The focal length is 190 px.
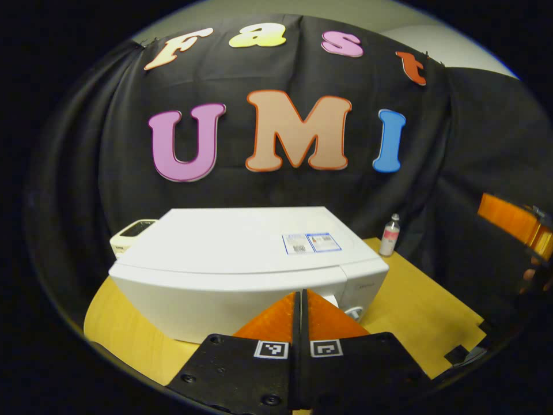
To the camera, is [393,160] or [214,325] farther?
[393,160]

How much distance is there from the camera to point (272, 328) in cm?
8.2

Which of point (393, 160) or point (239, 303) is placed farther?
point (393, 160)

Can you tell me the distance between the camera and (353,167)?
0.601 metres

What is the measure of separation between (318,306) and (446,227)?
0.898m

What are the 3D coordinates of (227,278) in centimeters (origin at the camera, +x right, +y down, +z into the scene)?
(-5.4, 8.6, 18.1)

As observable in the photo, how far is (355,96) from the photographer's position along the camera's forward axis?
50.9 cm

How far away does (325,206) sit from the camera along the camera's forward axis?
2.101ft

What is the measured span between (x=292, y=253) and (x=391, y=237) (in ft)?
1.583

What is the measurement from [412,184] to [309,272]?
695 millimetres

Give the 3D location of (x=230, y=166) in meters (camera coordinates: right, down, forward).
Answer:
(-0.148, -0.147, 0.558)

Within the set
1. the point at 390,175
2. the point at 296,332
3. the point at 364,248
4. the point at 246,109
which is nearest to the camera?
the point at 296,332

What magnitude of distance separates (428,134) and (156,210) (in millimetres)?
1181

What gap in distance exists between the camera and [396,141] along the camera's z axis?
574 mm

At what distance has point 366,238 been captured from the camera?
66.8 cm

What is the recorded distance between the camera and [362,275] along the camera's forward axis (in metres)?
0.184

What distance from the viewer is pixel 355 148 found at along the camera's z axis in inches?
22.69
